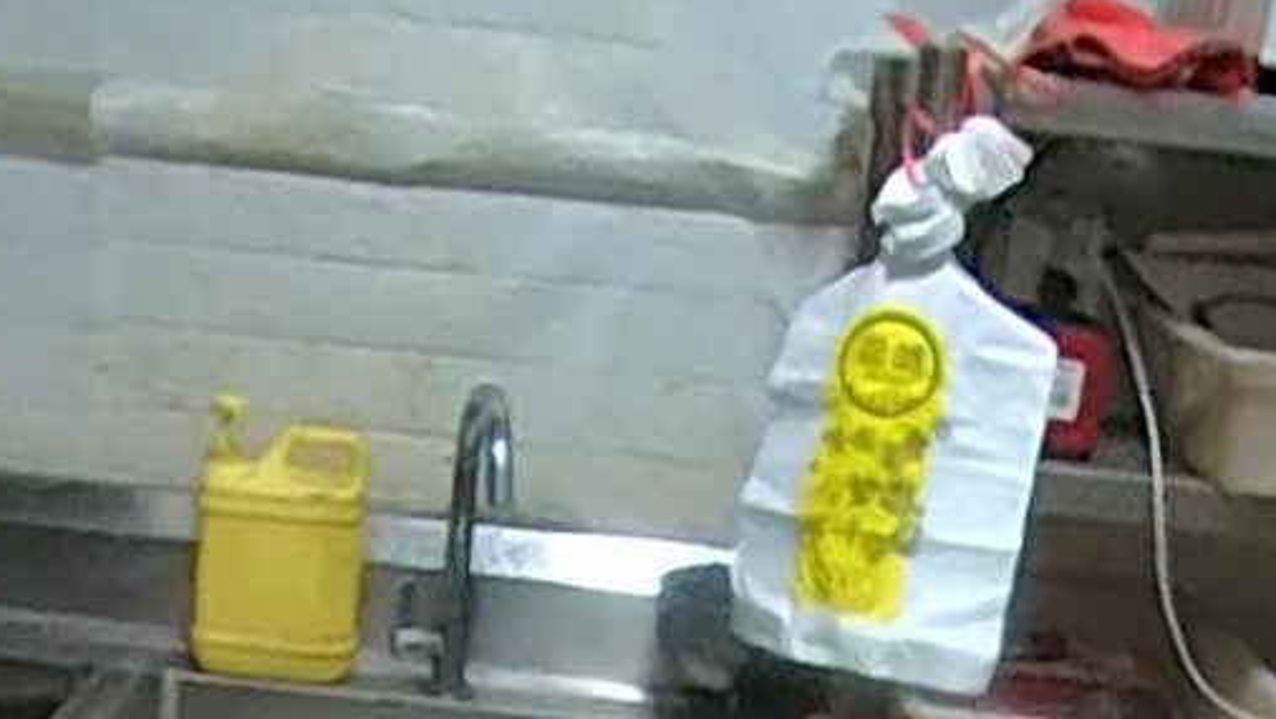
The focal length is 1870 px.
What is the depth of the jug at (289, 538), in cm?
172.5
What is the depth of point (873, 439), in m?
1.363
